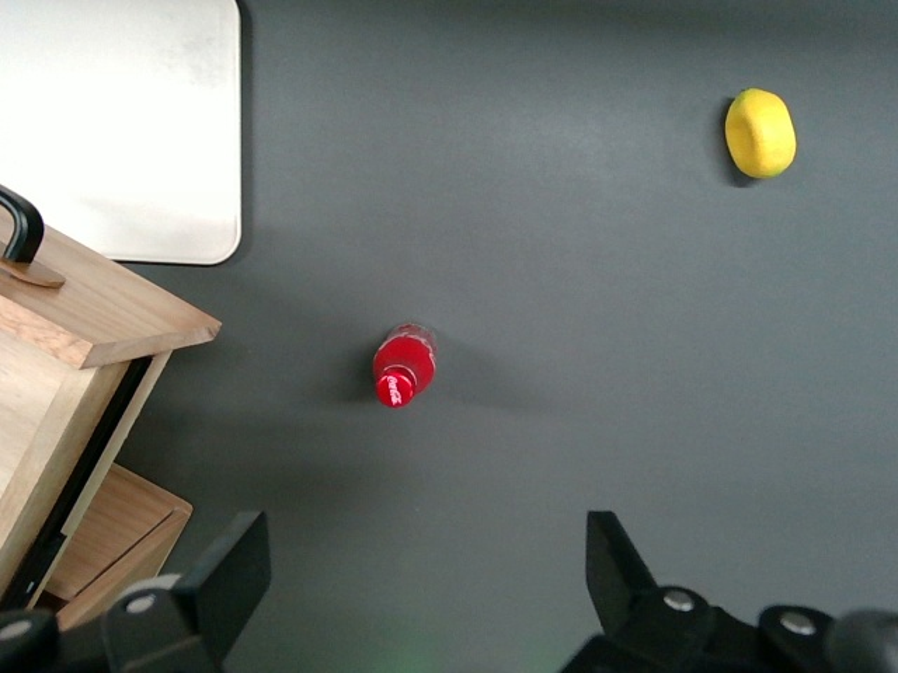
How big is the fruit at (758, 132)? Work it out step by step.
Physical size ≈ 8.9 cm
Edge pixels: (748, 88), (770, 177)
Apparent size = √((770 − 748)² + (177 − 88)²) = 92 px
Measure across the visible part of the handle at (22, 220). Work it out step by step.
Physical size ≈ 3.3 cm
Edge pixels: (21, 197), (24, 263)
Apparent size = √((24 − 21)² + (263 − 197)²) = 66 px
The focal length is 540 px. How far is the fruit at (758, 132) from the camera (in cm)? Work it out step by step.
Depth = focal length × physical size ÷ apparent size = 540 × 8.9 ÷ 92 = 52.2 cm
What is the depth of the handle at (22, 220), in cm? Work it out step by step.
Depth = focal length × physical size ÷ apparent size = 540 × 3.3 ÷ 66 = 27.0 cm
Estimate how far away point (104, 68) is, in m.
0.527
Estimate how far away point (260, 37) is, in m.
0.528
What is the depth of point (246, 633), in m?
0.619
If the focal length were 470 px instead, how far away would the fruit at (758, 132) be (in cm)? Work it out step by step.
Depth = focal length × physical size ÷ apparent size = 470 × 8.9 ÷ 92 = 45.5 cm
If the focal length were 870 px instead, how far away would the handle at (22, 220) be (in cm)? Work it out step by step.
Depth = focal length × physical size ÷ apparent size = 870 × 3.3 ÷ 66 = 43.5 cm
